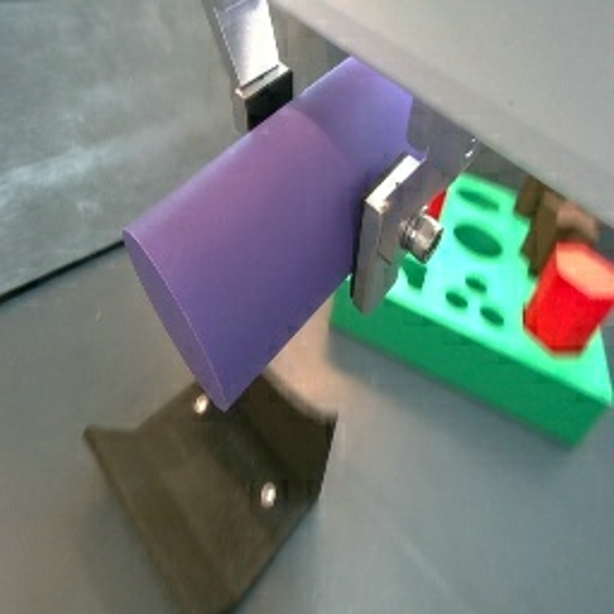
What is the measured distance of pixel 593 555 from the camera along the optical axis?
0.268 m

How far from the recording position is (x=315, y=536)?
0.254m

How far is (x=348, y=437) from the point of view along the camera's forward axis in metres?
0.300

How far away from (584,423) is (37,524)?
0.408 metres

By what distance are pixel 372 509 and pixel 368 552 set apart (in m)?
0.024

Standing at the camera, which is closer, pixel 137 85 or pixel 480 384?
pixel 480 384

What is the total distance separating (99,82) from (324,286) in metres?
0.394

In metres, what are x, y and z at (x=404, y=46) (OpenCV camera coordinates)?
(0.020, -0.038, 0.072)

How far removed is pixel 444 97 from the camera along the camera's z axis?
7.1 cm

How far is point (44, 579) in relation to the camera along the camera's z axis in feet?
0.727

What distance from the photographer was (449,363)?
0.332m

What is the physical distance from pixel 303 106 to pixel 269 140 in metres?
0.018

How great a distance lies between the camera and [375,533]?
0.851ft

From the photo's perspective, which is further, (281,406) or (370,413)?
(370,413)

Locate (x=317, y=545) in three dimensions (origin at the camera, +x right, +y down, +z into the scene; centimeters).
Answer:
(1.2, 12.0, 25.0)

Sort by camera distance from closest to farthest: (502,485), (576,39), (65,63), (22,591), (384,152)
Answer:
1. (576,39)
2. (384,152)
3. (22,591)
4. (502,485)
5. (65,63)

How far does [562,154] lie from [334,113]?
0.081 m

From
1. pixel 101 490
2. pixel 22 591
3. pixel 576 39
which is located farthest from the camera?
pixel 101 490

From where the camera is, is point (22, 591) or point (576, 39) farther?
point (22, 591)

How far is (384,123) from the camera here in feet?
0.434

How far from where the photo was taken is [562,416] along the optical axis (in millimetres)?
309

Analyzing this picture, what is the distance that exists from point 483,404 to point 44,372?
0.375 meters

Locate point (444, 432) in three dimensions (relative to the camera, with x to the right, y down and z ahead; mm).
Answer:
(122, 79, 313)
